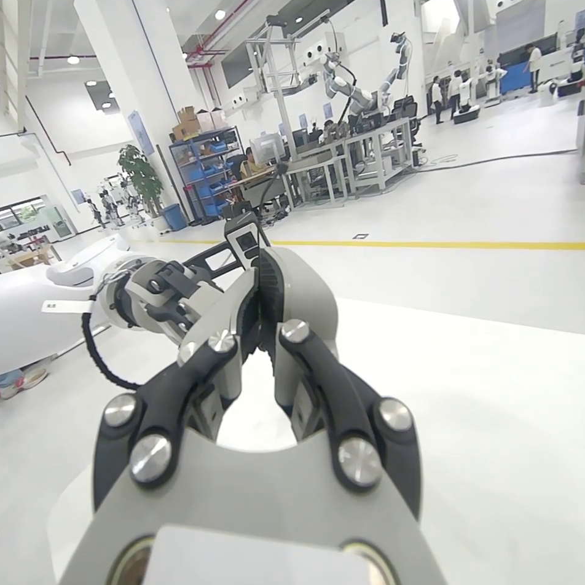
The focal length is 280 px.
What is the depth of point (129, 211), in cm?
606.8
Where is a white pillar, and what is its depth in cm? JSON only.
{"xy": [120, 5], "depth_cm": 407.9}
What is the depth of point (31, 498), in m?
1.255
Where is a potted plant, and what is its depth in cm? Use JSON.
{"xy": [134, 163], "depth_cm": 497.3}
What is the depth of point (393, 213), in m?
2.923
